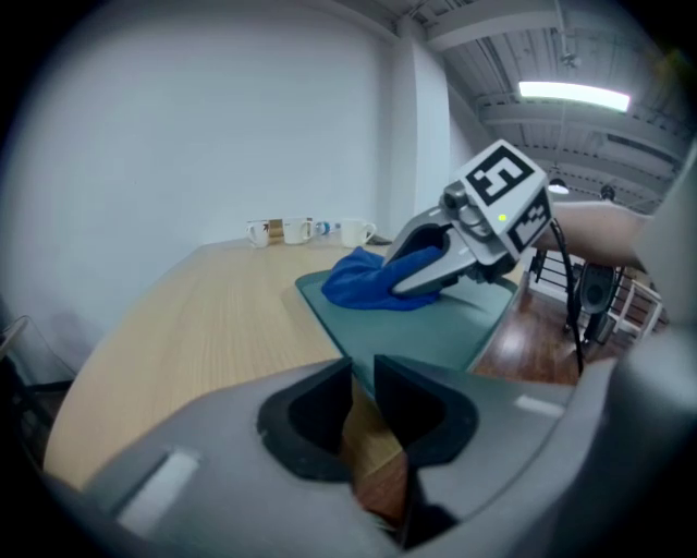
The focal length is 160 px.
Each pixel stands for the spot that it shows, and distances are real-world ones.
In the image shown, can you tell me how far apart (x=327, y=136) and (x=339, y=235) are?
64.0 centimetres

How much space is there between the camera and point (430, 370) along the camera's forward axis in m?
0.081

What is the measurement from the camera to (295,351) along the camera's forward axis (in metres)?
0.138

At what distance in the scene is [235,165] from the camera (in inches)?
24.12

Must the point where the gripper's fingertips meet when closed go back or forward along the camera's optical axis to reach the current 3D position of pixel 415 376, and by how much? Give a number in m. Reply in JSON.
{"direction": "back", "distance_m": 0.034}

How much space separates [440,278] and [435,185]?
3.981 feet

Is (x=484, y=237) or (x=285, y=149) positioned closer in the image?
(x=484, y=237)

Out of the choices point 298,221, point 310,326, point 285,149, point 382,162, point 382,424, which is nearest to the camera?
point 382,424

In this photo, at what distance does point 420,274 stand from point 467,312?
99mm

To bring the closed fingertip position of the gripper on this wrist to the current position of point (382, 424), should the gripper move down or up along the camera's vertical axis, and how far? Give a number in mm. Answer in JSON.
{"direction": "down", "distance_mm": 43}

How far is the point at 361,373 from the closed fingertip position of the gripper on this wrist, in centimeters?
3.4

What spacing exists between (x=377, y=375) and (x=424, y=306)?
13.5 cm

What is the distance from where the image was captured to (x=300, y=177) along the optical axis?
0.800m

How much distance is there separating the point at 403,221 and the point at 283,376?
1.168 metres

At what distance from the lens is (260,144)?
633mm

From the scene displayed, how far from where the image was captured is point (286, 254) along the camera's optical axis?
44.4 cm

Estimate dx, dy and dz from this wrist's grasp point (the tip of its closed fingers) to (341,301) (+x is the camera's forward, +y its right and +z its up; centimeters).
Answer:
(8.8, -2.2, 2.3)

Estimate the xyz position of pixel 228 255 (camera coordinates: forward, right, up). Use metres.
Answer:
(0.431, -0.382, 0.064)

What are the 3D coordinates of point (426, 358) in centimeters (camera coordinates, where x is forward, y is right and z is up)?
(13.8, 7.0, -7.7)

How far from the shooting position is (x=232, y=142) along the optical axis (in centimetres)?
55.8

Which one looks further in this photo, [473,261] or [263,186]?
[263,186]

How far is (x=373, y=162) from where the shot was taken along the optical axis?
98.5 cm

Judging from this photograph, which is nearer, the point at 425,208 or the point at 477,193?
the point at 477,193

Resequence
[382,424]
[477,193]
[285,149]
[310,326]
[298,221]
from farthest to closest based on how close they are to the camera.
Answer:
[285,149], [298,221], [310,326], [477,193], [382,424]

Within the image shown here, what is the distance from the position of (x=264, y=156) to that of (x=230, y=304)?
850 millimetres

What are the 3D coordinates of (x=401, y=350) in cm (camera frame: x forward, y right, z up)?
(14.2, 4.6, -6.9)

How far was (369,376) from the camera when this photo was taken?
0.409 feet
